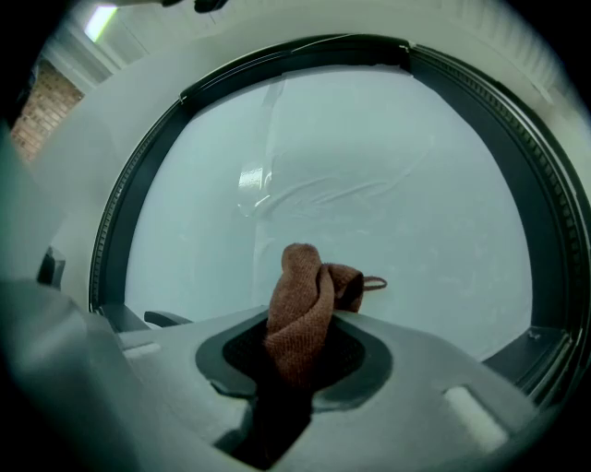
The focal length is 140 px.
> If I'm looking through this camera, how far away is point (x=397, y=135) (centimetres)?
14.4 centimetres
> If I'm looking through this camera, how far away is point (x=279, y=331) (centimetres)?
6.7 centimetres
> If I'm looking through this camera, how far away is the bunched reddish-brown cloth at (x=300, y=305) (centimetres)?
7.3 centimetres
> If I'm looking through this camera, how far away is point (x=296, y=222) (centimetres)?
13.8 centimetres
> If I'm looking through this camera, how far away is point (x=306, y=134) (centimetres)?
17.8 centimetres
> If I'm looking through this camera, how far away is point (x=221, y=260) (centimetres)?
14.5 centimetres
